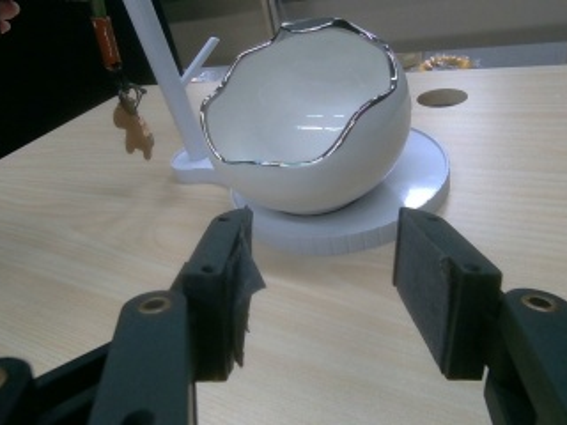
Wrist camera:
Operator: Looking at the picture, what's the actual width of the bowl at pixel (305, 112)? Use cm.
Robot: 12.4
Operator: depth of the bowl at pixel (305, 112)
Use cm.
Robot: 29.4
